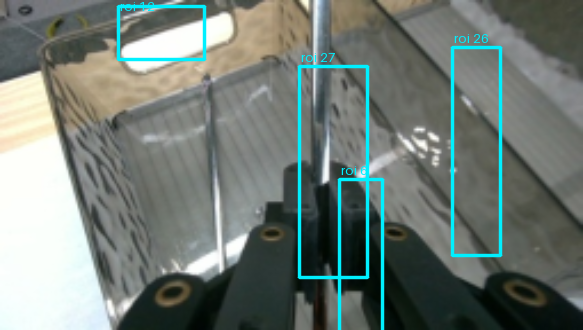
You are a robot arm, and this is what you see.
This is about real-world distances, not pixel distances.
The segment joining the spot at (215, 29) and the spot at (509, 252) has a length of 25 cm.
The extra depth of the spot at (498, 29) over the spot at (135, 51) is 8 cm.
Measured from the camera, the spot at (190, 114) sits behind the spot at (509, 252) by 6 cm.
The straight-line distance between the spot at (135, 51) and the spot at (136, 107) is 5 cm.
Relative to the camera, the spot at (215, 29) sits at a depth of 22 cm.
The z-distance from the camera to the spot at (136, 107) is 24 cm.
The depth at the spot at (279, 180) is 22 cm.
